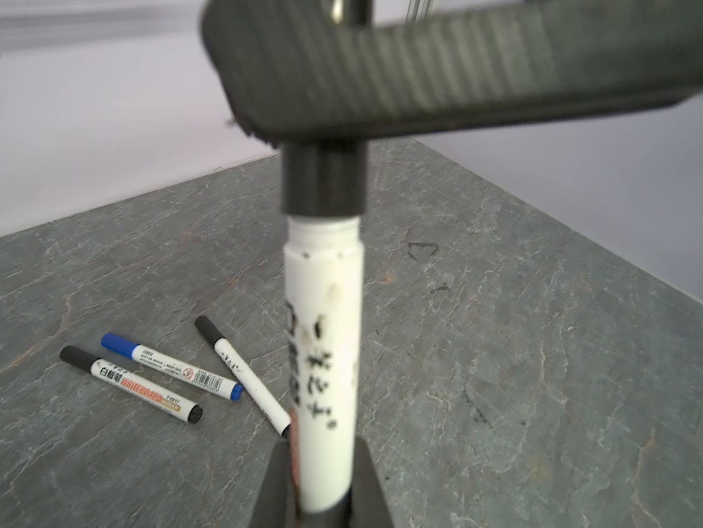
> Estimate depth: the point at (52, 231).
14.4 inches
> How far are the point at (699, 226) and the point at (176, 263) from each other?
26.1 inches
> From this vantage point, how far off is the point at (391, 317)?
14.4 inches
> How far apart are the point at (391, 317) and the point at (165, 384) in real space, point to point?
9.0 inches
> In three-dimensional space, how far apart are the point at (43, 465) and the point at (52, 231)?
10.6 inches
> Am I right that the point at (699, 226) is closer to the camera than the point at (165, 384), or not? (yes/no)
no
